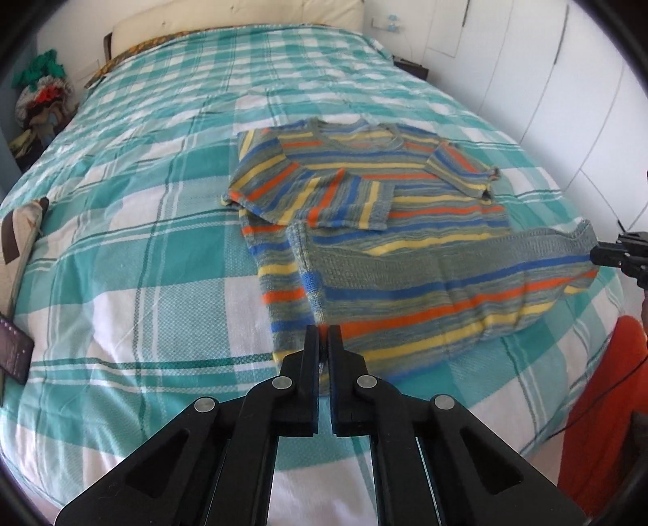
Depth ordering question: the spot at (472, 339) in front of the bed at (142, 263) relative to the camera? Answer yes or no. Yes.
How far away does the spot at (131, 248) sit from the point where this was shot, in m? 0.220 m.
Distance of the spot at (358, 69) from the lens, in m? 0.772 m.
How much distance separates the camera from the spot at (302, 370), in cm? 8.7 cm.
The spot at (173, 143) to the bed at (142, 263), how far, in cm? 27.1 cm.
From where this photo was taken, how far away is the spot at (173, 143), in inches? 13.8 in.
